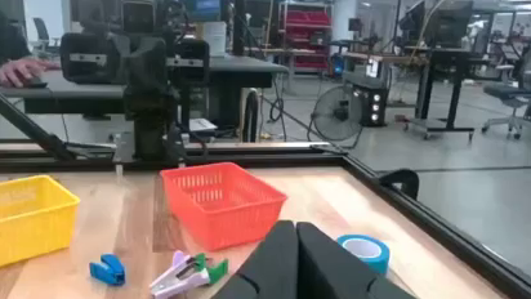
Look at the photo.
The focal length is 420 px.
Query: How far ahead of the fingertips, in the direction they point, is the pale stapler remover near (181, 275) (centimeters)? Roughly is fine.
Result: 25
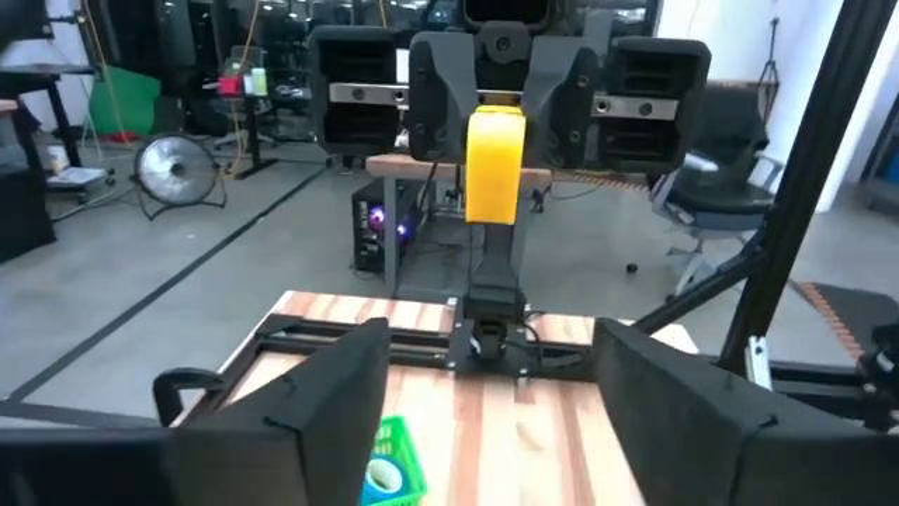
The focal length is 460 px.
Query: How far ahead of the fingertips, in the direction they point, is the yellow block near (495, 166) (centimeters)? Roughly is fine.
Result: 5
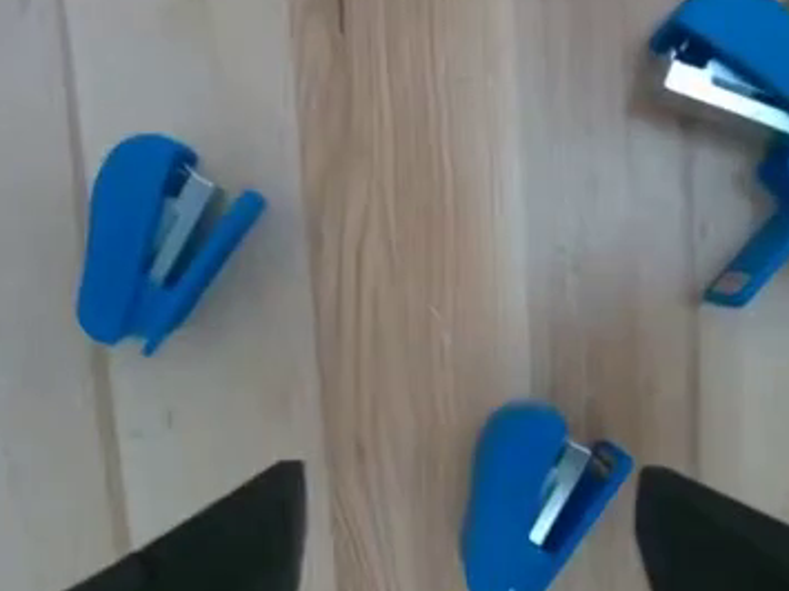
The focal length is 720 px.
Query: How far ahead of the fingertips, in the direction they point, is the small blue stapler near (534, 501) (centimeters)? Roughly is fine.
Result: 3
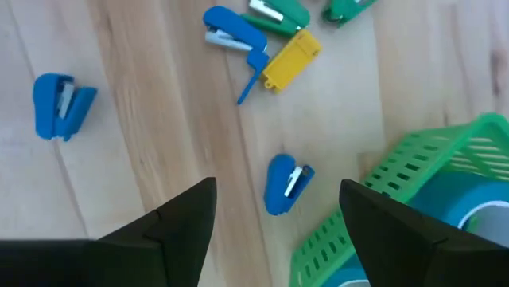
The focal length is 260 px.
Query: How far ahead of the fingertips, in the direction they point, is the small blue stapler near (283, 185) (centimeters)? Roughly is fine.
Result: 5
